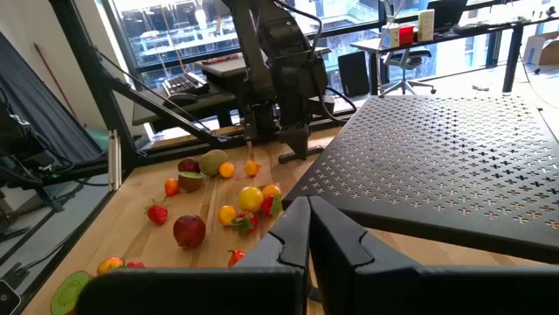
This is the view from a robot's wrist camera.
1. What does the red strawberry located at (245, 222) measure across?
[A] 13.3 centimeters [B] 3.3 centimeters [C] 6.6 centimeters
[B] 3.3 centimeters
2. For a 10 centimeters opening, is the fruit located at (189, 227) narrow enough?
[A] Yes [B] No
[A] Yes
